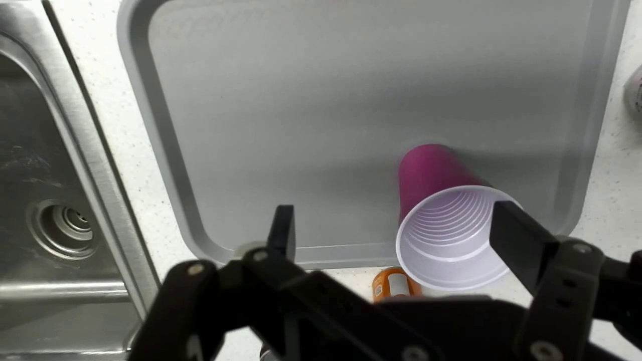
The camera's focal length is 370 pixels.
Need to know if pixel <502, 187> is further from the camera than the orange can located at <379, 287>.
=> no
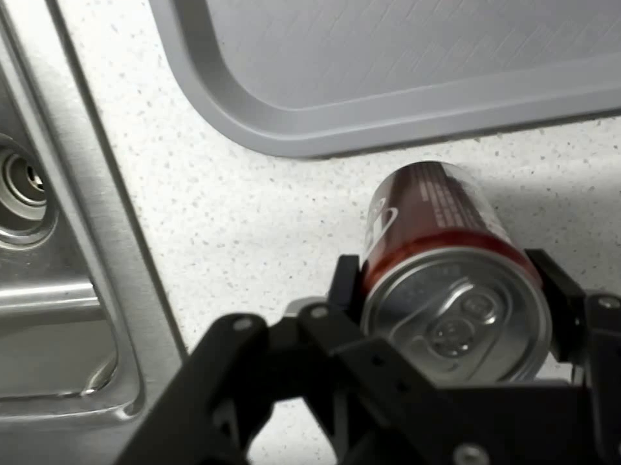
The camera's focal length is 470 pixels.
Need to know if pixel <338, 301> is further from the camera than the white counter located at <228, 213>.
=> no
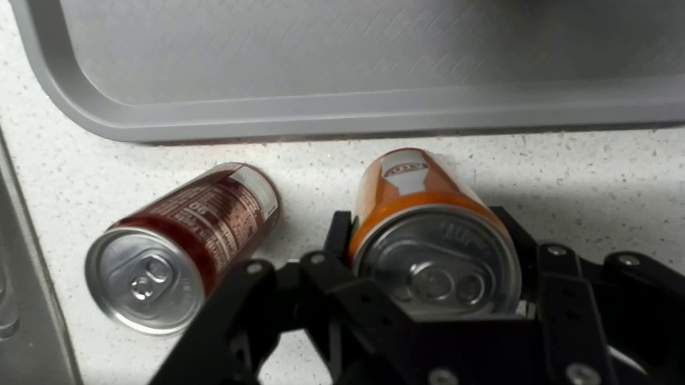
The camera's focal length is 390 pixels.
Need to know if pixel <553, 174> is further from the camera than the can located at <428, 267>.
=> yes
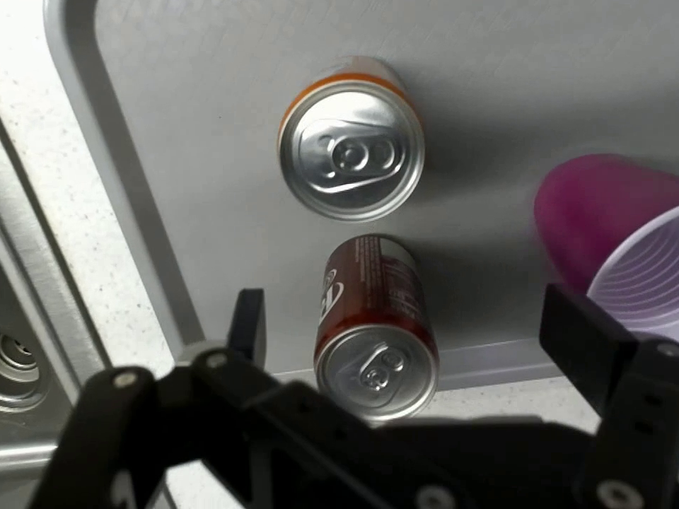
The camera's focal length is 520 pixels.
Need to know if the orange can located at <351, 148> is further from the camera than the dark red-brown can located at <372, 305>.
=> no
